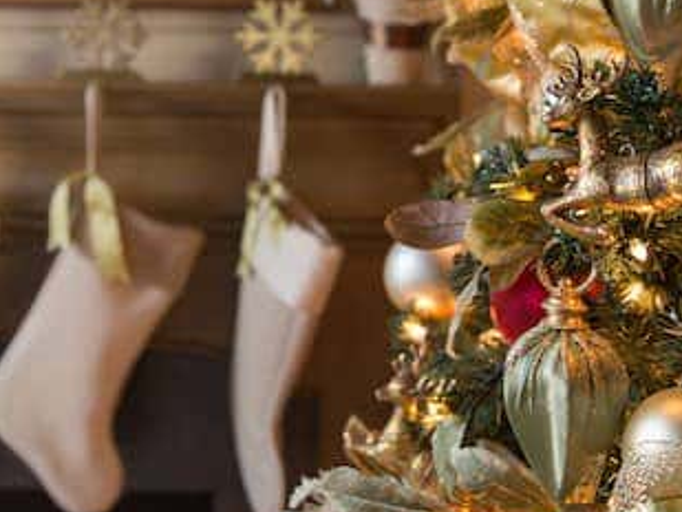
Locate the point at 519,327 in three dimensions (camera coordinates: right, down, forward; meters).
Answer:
(0.14, 0.06, 0.98)

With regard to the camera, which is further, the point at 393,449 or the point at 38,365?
the point at 38,365

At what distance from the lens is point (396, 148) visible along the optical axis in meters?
1.85

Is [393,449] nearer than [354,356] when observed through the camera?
Yes

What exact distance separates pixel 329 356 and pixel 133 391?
11.8 inches

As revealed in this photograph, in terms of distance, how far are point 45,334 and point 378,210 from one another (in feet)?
1.68

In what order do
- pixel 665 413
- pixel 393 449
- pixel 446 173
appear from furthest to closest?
pixel 446 173
pixel 393 449
pixel 665 413

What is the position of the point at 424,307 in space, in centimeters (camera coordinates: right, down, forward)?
(8, 5, 123)

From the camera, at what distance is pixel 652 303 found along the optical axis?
88 centimetres

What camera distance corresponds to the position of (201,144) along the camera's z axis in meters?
1.88

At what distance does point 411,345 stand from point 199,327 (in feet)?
2.50

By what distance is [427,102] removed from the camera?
1805mm

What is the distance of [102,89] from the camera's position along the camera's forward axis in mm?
1803

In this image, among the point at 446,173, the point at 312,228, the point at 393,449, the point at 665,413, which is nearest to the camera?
the point at 665,413

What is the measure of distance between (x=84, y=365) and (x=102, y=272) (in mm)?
137

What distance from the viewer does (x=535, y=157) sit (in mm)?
859

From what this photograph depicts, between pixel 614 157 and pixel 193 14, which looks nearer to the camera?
pixel 614 157

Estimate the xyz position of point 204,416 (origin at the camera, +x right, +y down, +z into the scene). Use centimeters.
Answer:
(-20, 24, 190)

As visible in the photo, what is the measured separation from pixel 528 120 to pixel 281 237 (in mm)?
684

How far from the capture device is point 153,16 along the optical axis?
196cm

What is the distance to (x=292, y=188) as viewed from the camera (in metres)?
1.86

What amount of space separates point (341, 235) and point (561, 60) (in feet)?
3.56

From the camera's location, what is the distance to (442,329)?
119cm
